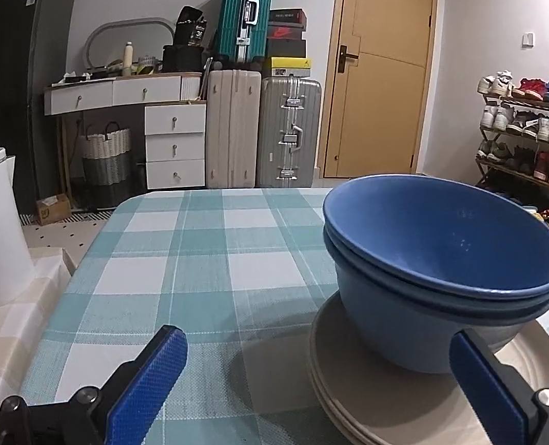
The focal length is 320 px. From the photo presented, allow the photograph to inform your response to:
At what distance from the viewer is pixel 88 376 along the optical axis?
0.233 m

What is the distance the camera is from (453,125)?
9.187 feet

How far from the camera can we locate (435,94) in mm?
3057

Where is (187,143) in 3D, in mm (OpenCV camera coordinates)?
(-618, -551, 2080)

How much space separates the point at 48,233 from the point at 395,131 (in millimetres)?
3353

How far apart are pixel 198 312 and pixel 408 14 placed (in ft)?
11.836

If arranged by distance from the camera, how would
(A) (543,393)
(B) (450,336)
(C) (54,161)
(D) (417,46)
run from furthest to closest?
(D) (417,46)
(C) (54,161)
(B) (450,336)
(A) (543,393)

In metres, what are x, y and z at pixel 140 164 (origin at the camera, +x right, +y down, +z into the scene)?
(-1.051, -0.452, 2.263)

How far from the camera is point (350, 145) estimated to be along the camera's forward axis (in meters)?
3.097

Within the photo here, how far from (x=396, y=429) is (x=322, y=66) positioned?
3.046 metres

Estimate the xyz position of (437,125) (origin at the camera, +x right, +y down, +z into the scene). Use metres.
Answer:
(1.805, -1.123, 3.066)

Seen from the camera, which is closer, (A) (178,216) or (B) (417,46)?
(A) (178,216)

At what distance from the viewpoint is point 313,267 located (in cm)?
44.6

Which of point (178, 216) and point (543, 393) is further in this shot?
point (178, 216)

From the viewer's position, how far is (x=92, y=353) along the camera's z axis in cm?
26.2

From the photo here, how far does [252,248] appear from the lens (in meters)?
0.491

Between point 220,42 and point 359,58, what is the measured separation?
60.83 inches

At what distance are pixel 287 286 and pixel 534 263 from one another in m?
0.290

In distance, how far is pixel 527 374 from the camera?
0.665 feet

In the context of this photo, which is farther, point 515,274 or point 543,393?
point 515,274

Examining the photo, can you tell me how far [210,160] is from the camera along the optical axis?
2.138m

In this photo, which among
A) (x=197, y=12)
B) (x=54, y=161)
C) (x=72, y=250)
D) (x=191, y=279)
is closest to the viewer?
(x=191, y=279)

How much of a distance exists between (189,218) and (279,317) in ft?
1.070
